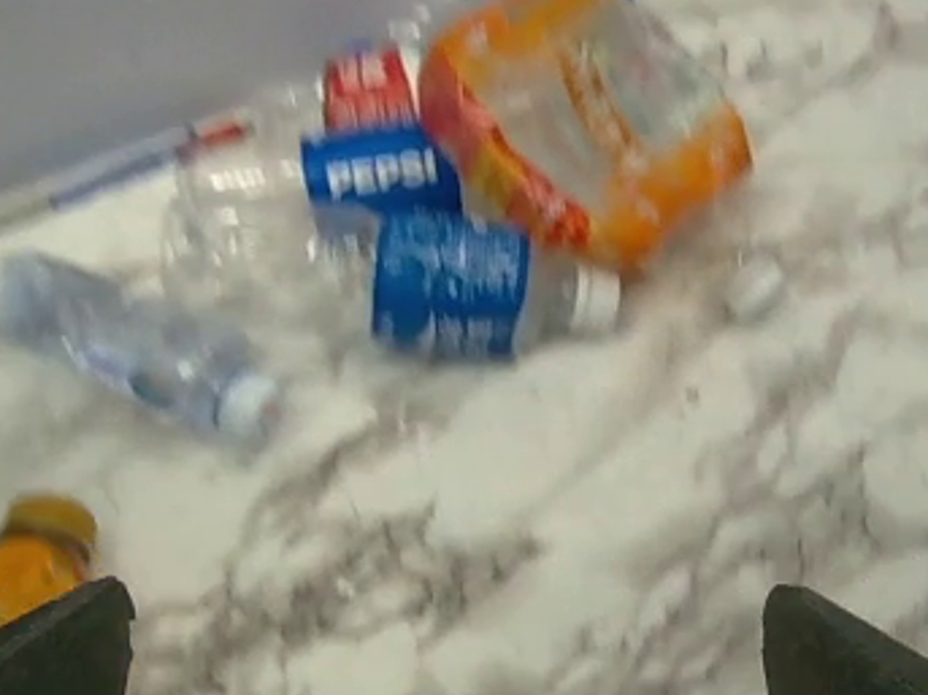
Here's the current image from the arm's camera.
If a gradient fades the image to black at its bottom edge, which of the small orange bottle at pixel (41,555) or the blue-labelled bottle at pixel (179,361) would be dimmed more?
=> the small orange bottle
If a horizontal line sweeps up the photo from its bottom edge, which would it touch first, the small orange bottle at pixel (41,555) or the blue-labelled bottle at pixel (179,361)?
=> the small orange bottle
